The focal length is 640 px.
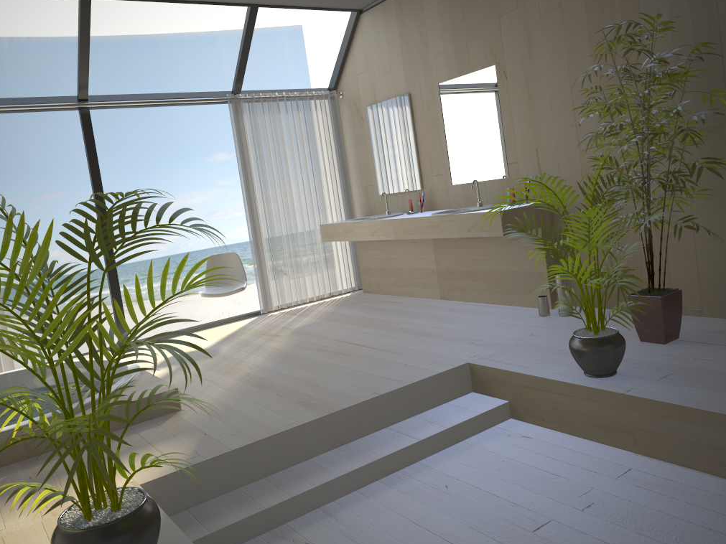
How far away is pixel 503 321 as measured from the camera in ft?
14.6

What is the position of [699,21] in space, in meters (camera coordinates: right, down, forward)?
(1.90, -1.41, 3.50)

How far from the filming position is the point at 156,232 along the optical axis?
15442 mm

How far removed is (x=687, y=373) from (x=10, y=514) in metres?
2.92

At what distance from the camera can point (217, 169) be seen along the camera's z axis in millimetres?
15849

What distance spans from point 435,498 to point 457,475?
0.21 meters

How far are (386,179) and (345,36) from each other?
1.49 meters

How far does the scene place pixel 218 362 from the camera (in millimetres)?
4478

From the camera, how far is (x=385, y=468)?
2960mm

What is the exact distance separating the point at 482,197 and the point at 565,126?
3.19 feet

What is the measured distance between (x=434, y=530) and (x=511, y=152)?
3125mm

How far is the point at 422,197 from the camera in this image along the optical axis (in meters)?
5.74

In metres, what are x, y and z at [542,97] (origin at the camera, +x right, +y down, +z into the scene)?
(1.28, -1.25, 4.47)

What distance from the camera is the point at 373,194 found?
6358mm

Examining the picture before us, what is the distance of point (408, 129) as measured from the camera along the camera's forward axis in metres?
5.69

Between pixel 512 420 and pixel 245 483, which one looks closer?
pixel 245 483

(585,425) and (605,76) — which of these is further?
(605,76)

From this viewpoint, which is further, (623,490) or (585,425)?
(585,425)

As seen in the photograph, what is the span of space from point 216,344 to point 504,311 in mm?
2257

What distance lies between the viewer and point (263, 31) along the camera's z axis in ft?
52.2

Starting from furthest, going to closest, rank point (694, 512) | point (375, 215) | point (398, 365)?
point (375, 215) → point (398, 365) → point (694, 512)

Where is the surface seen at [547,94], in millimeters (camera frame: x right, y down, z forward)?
(1304, -1255, 4425)

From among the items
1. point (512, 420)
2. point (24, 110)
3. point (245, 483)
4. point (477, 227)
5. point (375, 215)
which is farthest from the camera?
point (375, 215)
